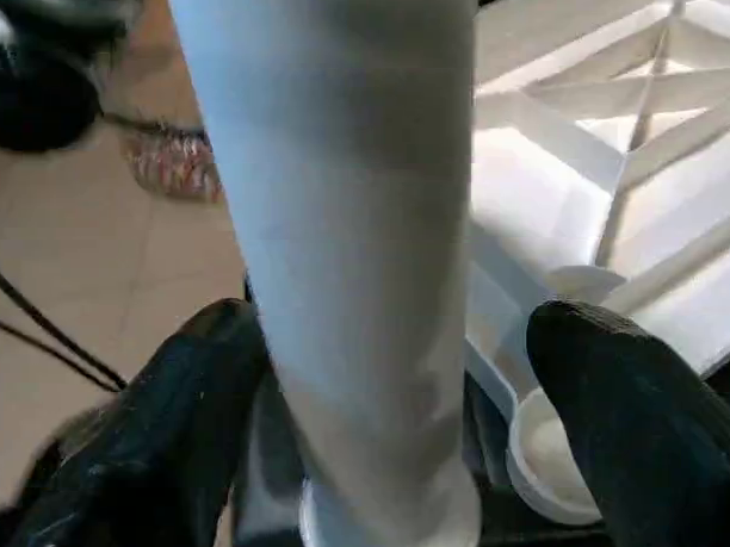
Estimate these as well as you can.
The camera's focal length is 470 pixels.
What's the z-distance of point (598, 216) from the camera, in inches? 12.6 inches.
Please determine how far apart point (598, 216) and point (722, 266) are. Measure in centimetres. 7.7 centimetres.
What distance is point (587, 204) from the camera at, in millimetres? 327 millimetres.
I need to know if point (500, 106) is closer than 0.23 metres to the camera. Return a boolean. False
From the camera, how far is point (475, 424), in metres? 0.255 metres.
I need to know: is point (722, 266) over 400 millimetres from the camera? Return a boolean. False
